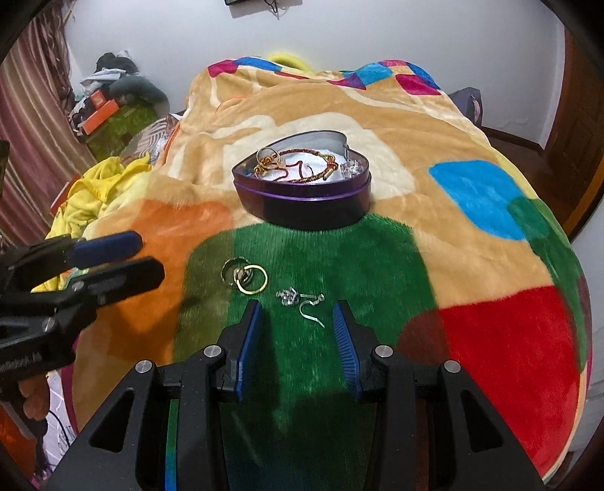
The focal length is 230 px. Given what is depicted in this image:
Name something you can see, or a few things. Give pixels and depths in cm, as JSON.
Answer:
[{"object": "blanket", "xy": [472, 151], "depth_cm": 17.4}]

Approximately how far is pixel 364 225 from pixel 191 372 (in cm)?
12.6

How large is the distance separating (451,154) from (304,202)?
16.7 cm

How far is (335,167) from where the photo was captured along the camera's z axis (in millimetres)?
158

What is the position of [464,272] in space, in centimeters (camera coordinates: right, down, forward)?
(9.4, 1.2, 10.3)

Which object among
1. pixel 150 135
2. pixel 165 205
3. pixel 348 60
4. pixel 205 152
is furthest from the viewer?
pixel 348 60

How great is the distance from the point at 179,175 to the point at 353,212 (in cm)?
19.9

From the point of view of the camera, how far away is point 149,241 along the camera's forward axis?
14.9 centimetres

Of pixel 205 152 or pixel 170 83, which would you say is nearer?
pixel 205 152

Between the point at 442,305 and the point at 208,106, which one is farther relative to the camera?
the point at 208,106

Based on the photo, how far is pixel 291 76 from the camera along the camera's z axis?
0.51 meters

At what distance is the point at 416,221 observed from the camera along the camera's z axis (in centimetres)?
13.9

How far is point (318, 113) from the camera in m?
0.26

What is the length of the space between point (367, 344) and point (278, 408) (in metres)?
0.05

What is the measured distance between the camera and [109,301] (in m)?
0.08

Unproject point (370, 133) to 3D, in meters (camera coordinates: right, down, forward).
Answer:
(0.082, -0.125, 0.219)

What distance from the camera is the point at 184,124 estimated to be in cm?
50.4

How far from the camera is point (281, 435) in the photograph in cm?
8.1
